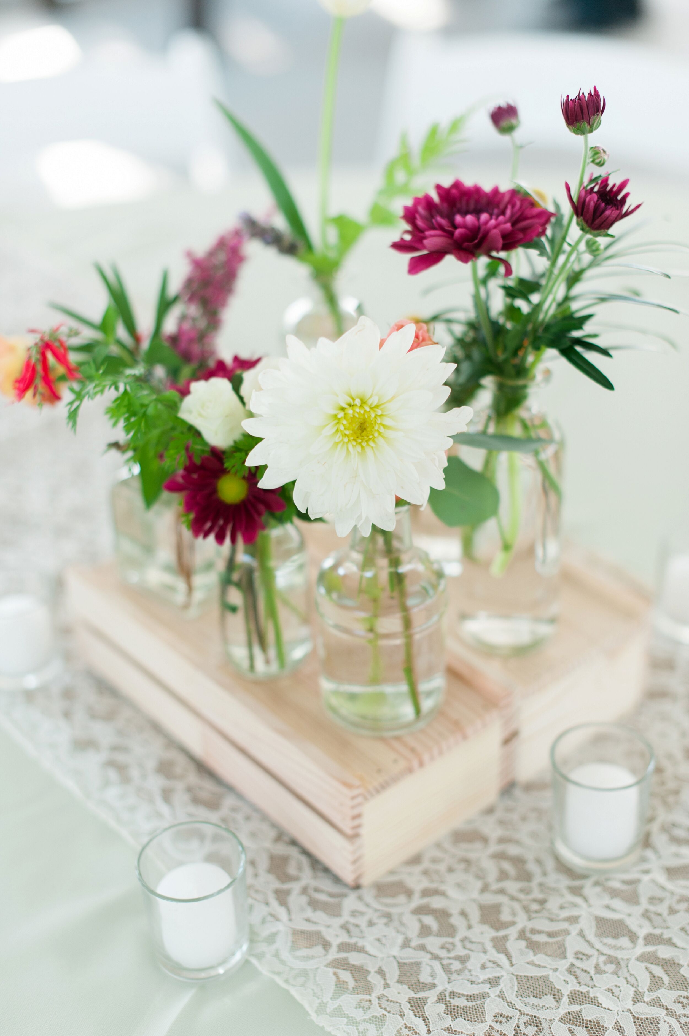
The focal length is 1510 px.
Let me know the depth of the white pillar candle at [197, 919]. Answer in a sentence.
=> The depth is 70.9 centimeters.
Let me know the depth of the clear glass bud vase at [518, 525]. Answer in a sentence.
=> The depth is 79.9 centimeters.
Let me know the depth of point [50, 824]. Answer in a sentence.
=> The depth is 80.8 centimeters.
